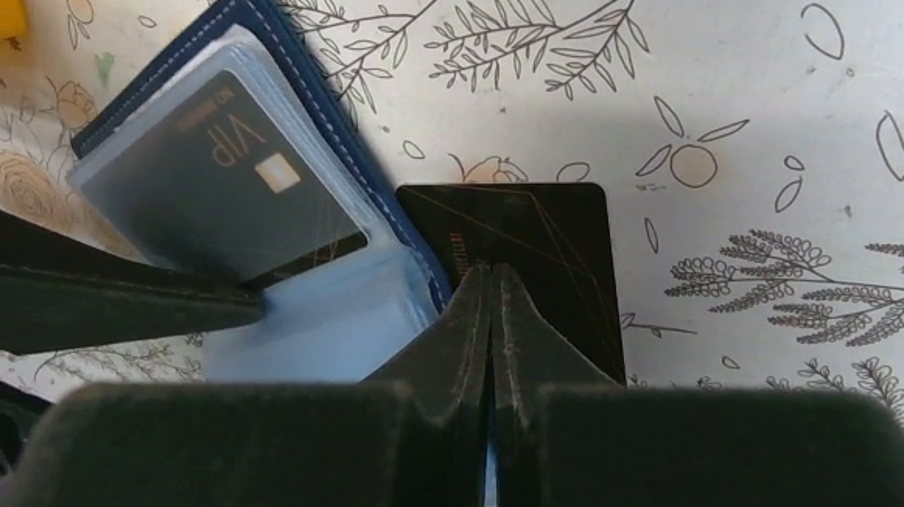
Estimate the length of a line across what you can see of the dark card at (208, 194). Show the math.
Physical size ≈ 5.1 cm
Endpoints: (154, 127), (277, 279)
Apparent size = sqrt((277 - 154)^2 + (279 - 127)^2) = 196 px
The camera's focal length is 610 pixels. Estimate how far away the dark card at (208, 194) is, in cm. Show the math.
Depth = focal length * physical size / apparent size = 610 * 5.1 / 196 = 15.9 cm
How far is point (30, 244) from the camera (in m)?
0.15
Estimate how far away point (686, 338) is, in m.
0.14
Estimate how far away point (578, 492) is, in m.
0.03
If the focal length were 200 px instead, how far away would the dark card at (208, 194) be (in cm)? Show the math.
Depth = focal length * physical size / apparent size = 200 * 5.1 / 196 = 5.2 cm
